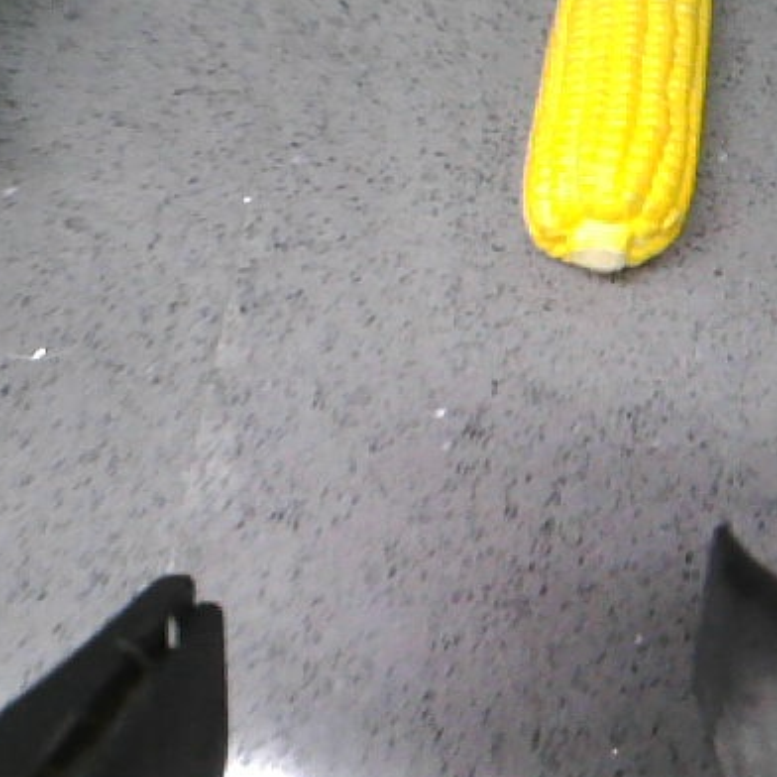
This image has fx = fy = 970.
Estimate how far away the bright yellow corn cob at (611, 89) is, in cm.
28.9
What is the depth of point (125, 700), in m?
0.087
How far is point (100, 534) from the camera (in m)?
0.291
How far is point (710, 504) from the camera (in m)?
0.291
